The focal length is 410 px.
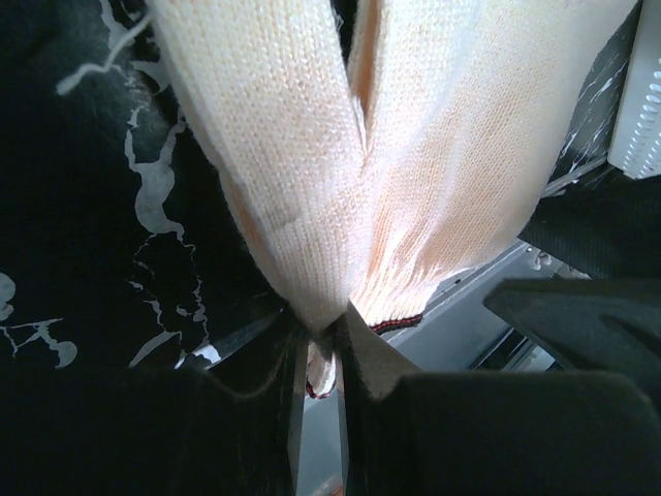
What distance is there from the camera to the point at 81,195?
0.073m

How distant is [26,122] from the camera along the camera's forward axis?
0.198ft

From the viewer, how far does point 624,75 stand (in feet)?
0.854

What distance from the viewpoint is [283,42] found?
67mm

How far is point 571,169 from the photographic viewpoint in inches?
13.15

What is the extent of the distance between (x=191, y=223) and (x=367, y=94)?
1.94 inches

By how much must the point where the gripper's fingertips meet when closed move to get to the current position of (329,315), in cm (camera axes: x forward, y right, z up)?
(-3.4, 0.3, 0.0)

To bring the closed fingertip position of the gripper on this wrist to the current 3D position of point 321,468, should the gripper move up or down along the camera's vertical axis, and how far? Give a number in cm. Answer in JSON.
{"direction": "down", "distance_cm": 20.5}

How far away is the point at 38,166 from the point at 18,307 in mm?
31

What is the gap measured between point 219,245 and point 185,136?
34 millimetres

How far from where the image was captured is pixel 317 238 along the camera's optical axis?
0.311 ft

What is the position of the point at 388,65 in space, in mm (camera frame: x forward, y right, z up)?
(83, 14, 38)

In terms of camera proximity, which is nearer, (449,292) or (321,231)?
(321,231)

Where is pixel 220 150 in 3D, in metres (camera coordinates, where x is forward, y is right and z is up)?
(0.076, -0.019, 0.019)

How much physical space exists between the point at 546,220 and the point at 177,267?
154 mm

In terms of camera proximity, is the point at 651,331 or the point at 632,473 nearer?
the point at 632,473

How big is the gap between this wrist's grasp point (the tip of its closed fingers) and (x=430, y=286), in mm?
48

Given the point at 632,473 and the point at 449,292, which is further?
the point at 449,292

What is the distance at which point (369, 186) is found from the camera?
0.096 metres

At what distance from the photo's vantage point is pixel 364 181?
94 millimetres

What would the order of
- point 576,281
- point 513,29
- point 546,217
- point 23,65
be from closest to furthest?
point 23,65, point 513,29, point 576,281, point 546,217

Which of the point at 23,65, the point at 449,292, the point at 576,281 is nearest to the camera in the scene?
the point at 23,65

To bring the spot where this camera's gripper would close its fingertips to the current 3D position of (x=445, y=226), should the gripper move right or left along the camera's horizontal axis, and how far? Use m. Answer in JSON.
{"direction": "right", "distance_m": 0.044}

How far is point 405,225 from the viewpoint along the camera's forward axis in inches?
4.95

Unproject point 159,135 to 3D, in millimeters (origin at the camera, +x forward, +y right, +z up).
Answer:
(76, -31, 22)

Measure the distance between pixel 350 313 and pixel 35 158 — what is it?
84 mm

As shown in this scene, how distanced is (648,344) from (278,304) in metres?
0.120
